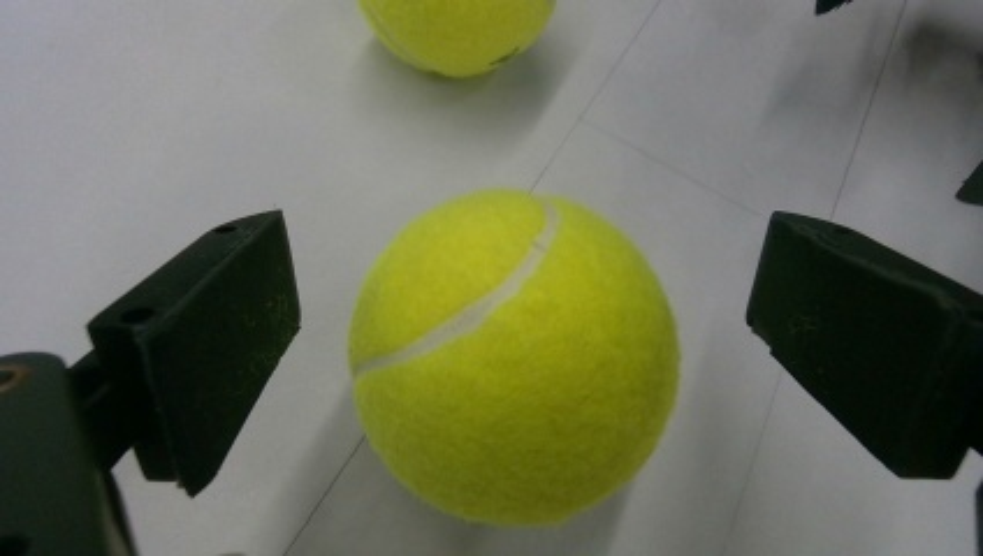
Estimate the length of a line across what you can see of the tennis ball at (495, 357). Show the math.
True size ≈ 5.9 cm
Edge pixels: (351, 357), (678, 357)
Apparent size = 678 - 351 = 327 px
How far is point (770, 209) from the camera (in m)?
0.172
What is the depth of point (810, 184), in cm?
17.9
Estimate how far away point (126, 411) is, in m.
0.062
